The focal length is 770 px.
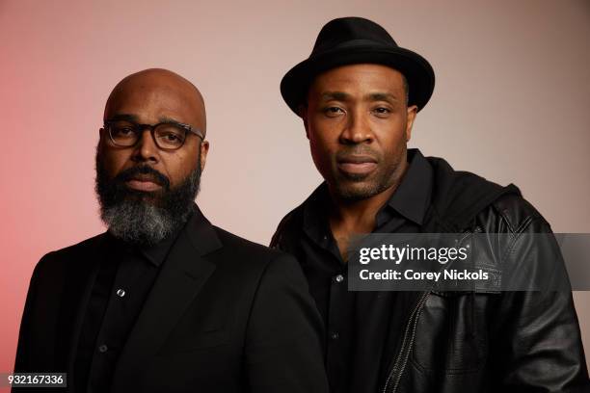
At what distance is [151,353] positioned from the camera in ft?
7.33

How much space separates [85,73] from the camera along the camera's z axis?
16.3 ft

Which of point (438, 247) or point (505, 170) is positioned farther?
point (505, 170)

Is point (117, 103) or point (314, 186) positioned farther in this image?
point (314, 186)

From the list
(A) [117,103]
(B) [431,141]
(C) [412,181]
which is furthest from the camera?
(B) [431,141]

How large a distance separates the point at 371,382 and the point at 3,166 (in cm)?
327

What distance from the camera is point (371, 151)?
2.82 m

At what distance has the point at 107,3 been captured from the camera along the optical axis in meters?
5.02

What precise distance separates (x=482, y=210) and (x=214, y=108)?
260 centimetres

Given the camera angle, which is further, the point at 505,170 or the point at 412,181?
the point at 505,170

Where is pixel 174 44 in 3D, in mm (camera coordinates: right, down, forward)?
(-786, -995, 5012)

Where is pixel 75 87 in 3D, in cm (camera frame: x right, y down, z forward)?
(-143, -71, 498)

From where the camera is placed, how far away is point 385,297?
2730 millimetres

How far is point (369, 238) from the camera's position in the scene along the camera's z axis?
9.46ft

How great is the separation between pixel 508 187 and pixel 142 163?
132 centimetres

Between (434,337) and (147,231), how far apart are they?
104 centimetres

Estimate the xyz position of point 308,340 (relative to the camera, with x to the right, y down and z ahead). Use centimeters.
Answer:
(4, 44, 234)

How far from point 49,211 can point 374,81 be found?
2.80 m

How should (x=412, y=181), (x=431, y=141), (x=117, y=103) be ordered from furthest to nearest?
(x=431, y=141), (x=412, y=181), (x=117, y=103)

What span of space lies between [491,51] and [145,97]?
3163 millimetres

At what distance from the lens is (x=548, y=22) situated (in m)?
4.99

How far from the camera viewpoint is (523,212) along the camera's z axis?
271 cm

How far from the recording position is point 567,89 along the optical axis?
16.3 feet
